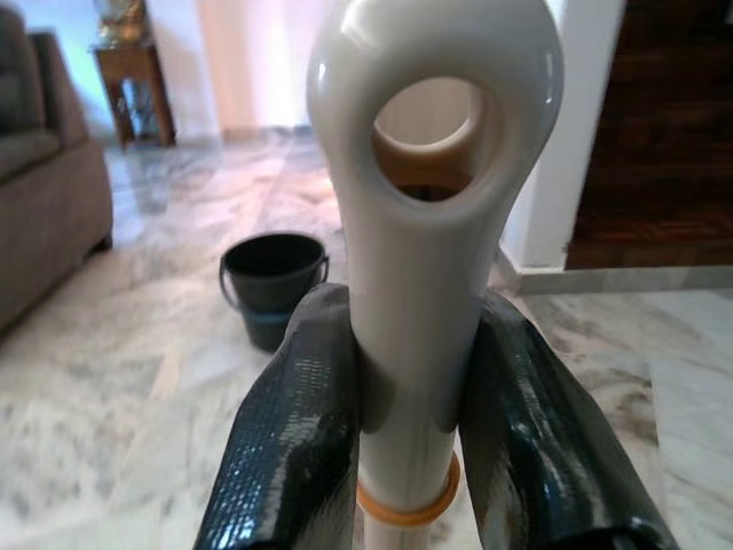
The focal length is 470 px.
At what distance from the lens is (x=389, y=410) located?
0.261ft

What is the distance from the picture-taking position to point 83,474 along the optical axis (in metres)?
1.009

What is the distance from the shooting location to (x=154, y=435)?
1.092 meters

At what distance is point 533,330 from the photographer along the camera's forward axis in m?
0.078

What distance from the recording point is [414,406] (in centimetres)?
7.9

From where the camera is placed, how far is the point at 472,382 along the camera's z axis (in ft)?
0.258

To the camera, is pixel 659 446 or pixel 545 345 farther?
pixel 659 446

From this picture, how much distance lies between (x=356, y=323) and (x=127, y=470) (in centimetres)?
116.0

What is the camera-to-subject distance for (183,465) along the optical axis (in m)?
1.020

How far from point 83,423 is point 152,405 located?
0.521 feet

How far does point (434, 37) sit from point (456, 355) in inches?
2.00

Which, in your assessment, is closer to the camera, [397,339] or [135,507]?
[397,339]

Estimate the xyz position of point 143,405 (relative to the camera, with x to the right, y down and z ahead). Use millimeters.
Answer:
(-572, 333, 1175)

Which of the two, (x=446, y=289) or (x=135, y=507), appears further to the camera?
(x=135, y=507)

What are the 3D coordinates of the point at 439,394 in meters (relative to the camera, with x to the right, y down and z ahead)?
(0.011, 0.020, 0.078)

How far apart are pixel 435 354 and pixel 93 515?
113.2 cm

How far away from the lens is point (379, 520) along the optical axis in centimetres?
10.1

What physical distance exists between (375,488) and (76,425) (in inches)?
50.83

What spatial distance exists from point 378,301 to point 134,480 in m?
1.143

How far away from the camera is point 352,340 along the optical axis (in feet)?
0.241

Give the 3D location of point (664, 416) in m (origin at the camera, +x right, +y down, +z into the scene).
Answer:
(0.666, 0.325, 1.056)
